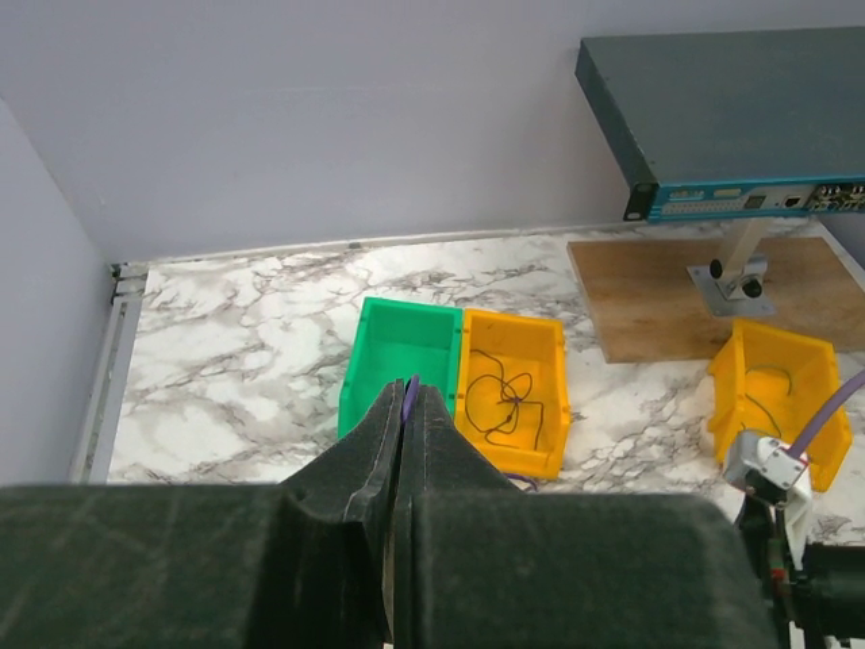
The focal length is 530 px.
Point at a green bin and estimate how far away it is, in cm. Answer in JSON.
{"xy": [403, 338], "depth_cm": 68.1}
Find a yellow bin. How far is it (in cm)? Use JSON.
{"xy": [776, 375], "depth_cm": 69.6}
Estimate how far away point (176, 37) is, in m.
0.56
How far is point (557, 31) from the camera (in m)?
0.62
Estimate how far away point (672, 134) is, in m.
0.50
